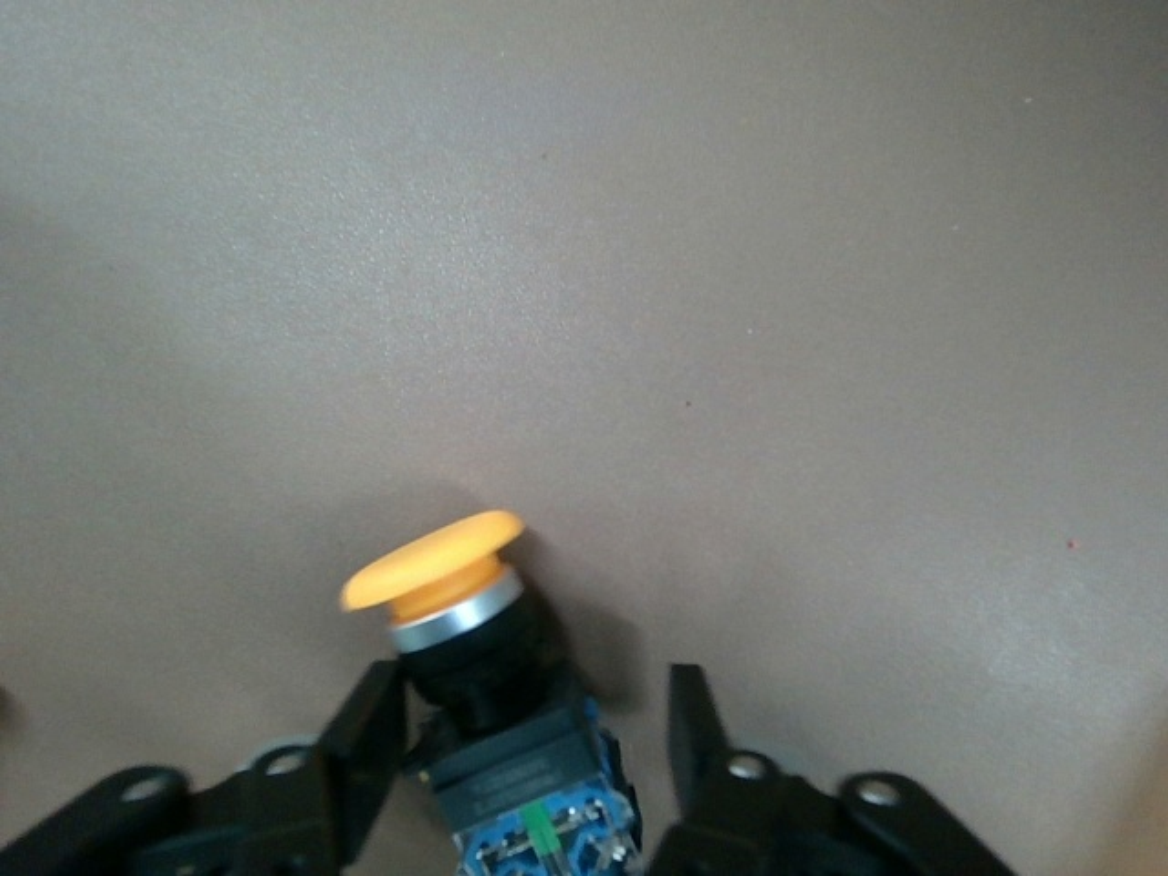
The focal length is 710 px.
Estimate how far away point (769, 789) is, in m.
0.11
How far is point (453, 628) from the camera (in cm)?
13.9
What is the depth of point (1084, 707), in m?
0.17
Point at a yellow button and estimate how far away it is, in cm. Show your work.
Pixel: (440, 570)
Edges: (365, 607), (522, 528)
Apparent size = √((522 - 365)² + (607 - 528)²) = 176 px
Physical size ≈ 3.6 cm
Depth = focal length · physical size / apparent size = 710 · 3.6 / 176 = 14.5 cm
